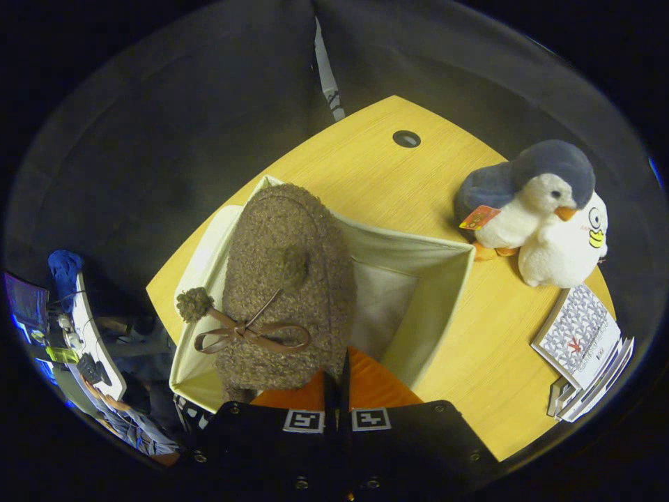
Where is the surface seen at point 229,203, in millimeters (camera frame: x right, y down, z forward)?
(-193, -102, 383)

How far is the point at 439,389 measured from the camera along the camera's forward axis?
25.4 centimetres

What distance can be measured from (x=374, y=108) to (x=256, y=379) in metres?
0.573

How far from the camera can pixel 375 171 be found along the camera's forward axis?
1.208 ft

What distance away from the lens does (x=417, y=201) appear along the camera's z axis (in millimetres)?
343

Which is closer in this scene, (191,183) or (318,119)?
(191,183)

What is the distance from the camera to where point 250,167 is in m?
0.762

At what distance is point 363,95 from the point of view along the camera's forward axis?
57.3cm

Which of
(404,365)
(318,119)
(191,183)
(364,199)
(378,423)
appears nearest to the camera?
(378,423)

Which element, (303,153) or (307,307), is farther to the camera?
(303,153)

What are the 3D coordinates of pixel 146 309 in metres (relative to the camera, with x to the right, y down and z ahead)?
(-0.884, 0.302, 0.768)

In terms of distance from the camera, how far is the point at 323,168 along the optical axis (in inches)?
15.00

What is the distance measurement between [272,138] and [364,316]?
740 mm

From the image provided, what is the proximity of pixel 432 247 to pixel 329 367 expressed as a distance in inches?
4.71

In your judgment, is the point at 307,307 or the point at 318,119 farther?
the point at 318,119

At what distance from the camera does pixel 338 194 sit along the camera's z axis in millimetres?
361

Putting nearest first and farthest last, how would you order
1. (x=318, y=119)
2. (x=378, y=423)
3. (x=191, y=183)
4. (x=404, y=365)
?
(x=378, y=423) < (x=404, y=365) < (x=191, y=183) < (x=318, y=119)

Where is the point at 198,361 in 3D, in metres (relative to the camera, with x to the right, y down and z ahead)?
(-0.135, 0.122, 0.170)

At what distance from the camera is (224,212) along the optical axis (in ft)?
1.230

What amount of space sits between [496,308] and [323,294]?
31.2cm

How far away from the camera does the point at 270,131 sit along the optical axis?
2.191 ft

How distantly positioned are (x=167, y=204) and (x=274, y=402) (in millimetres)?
834

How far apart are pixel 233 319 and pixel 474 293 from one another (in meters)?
0.321
